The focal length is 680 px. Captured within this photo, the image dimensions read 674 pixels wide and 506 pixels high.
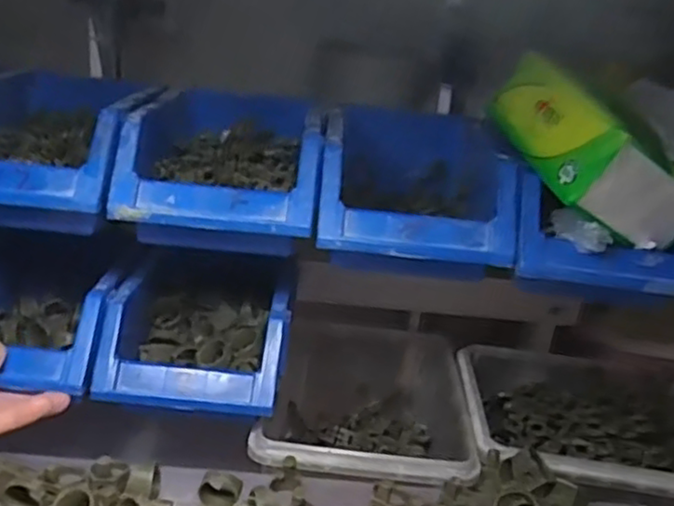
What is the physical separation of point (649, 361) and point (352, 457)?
309 millimetres

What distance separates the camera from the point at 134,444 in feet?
2.06

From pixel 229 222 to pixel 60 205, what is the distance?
9.9cm

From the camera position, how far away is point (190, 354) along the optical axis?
0.52 m

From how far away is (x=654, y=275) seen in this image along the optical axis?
1.407 ft

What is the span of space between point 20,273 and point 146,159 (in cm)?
27.1

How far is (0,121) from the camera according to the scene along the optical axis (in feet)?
1.62

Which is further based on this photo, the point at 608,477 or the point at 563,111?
the point at 608,477

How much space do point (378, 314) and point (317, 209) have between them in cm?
24.6

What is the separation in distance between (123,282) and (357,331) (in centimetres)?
23.4

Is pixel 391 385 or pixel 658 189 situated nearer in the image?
pixel 658 189

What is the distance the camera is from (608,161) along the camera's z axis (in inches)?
15.20

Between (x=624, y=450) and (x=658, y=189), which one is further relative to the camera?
(x=624, y=450)

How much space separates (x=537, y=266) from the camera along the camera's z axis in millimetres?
424

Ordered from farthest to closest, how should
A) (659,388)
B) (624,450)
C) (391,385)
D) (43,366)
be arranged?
(391,385) > (659,388) > (624,450) > (43,366)

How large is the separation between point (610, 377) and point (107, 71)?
0.51 meters

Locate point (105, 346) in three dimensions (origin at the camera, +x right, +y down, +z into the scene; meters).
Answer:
(-0.157, 0.063, 0.461)

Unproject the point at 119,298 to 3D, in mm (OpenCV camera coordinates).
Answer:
(-153, 32, 478)

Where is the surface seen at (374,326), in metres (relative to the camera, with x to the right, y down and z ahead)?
(0.036, 0.070, 0.641)

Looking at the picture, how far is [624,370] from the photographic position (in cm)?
59.2

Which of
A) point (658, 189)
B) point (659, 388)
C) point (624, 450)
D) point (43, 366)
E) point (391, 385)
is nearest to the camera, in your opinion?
point (658, 189)

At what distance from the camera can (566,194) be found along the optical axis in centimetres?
40.5

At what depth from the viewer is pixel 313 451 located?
46.1cm
